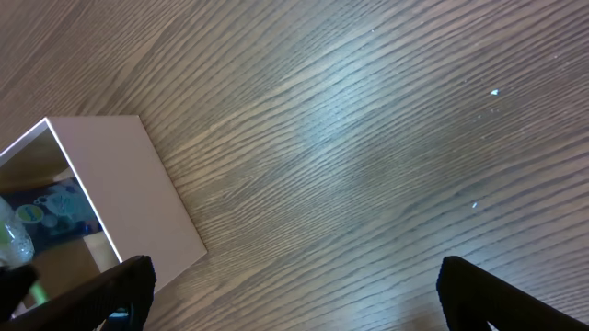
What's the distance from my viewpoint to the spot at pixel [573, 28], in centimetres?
22.2

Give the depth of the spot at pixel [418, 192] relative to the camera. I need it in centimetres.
27.4

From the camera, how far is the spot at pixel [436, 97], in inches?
10.1

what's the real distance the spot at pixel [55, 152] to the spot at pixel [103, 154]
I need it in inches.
3.7

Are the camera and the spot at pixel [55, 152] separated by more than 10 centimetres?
yes

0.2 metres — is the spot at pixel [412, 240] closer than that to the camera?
no

